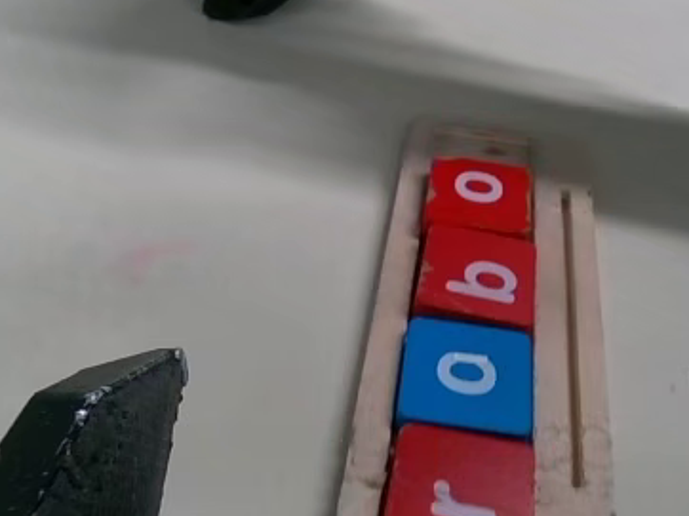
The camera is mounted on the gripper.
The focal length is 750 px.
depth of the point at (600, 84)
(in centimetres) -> 30.0 centimetres.
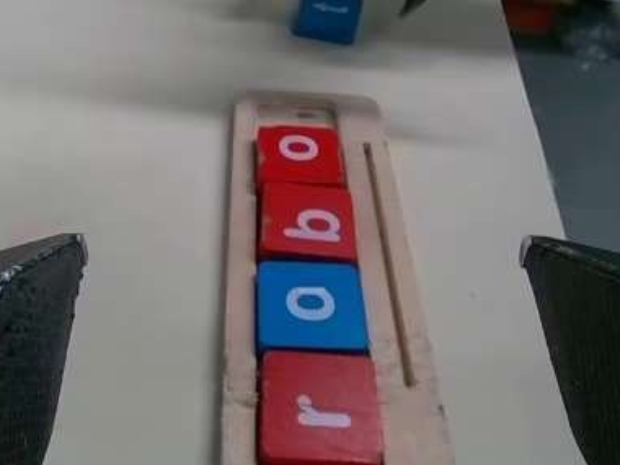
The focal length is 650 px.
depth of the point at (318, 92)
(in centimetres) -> 28.5 centimetres.
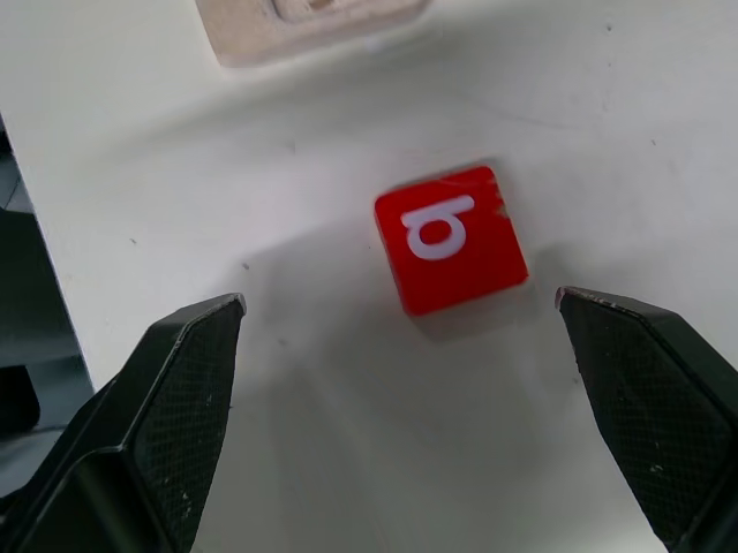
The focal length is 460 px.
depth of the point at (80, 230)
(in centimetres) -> 12.3 centimetres.
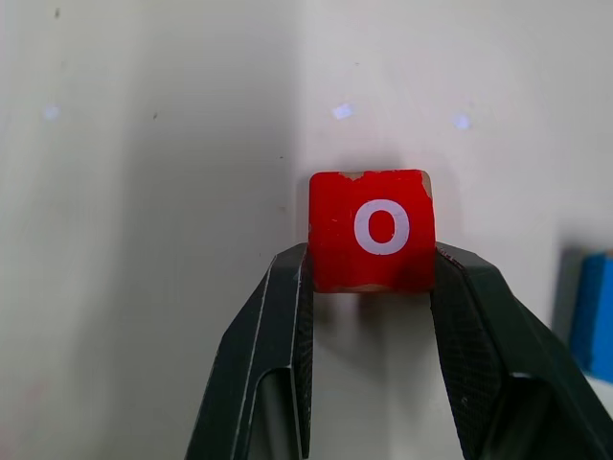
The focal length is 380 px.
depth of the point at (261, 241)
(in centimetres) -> 10.7 centimetres.
